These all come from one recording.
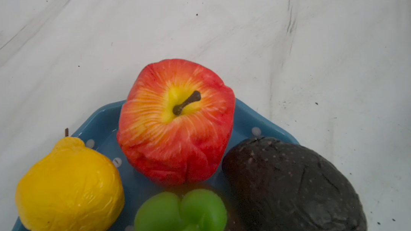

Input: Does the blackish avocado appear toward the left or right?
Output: Right
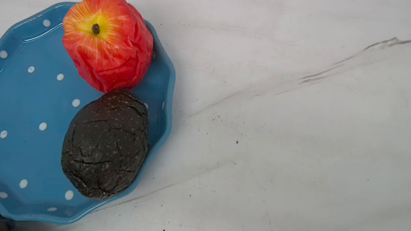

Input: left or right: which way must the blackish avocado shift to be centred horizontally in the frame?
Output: Right
